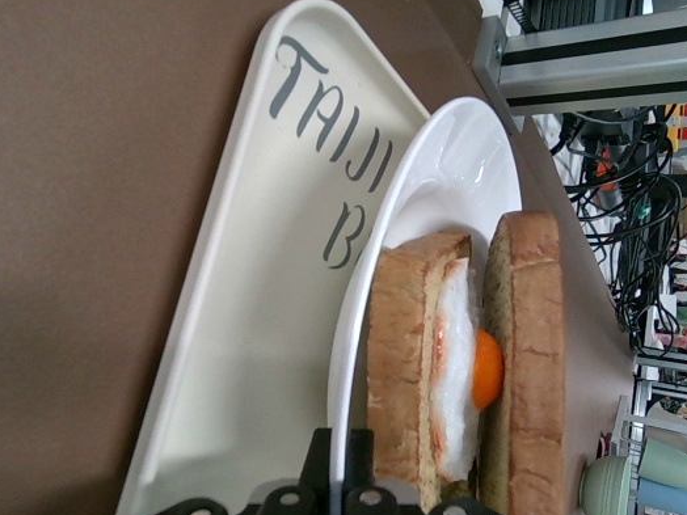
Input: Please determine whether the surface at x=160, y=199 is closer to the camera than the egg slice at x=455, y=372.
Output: yes
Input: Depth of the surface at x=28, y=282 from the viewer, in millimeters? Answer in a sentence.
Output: From where the picture was taken, the surface at x=28, y=282 is about 118 mm away.
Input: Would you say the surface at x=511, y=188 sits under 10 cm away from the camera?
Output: no
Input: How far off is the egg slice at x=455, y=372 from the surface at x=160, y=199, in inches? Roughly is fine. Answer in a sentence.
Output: The distance of the surface at x=160, y=199 from the egg slice at x=455, y=372 is about 4 in.
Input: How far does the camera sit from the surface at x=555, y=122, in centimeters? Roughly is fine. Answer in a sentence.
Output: Along the camera's viewing axis, the surface at x=555, y=122 is 50 cm out.
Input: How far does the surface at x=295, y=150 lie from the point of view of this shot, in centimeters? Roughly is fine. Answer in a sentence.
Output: The surface at x=295, y=150 sits 18 cm from the camera.
